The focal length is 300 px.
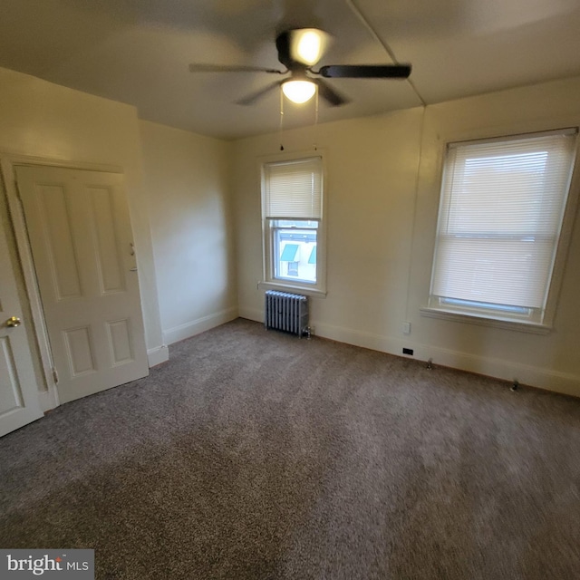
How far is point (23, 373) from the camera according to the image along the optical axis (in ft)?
7.35

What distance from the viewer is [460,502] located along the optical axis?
1663 mm

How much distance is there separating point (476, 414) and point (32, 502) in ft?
10.0

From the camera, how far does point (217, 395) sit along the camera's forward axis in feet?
8.79

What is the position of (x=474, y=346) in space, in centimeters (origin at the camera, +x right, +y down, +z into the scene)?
(185, 57, 297)

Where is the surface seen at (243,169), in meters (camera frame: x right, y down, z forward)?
(-0.65, -1.67, 4.12)

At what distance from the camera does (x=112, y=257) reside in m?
2.68

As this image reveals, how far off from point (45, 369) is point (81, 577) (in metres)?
1.67

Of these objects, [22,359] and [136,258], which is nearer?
[22,359]

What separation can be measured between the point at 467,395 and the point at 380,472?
132 centimetres

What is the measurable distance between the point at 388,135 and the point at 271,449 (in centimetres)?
306

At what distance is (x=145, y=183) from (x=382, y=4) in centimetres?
259

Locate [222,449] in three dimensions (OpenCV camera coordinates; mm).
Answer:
(-467, 1100, 2055)

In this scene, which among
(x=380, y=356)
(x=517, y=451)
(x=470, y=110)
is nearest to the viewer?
(x=517, y=451)

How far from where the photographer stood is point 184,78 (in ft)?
7.25

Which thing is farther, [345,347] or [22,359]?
[345,347]

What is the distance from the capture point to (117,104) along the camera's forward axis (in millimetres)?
2645

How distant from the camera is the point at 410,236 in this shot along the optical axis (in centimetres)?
310

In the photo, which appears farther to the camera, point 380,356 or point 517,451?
point 380,356

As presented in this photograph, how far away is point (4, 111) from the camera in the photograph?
6.84ft

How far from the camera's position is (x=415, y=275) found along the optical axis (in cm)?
314

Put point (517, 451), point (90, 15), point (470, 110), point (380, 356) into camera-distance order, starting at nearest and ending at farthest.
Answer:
1. point (90, 15)
2. point (517, 451)
3. point (470, 110)
4. point (380, 356)

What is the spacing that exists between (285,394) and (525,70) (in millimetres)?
3100
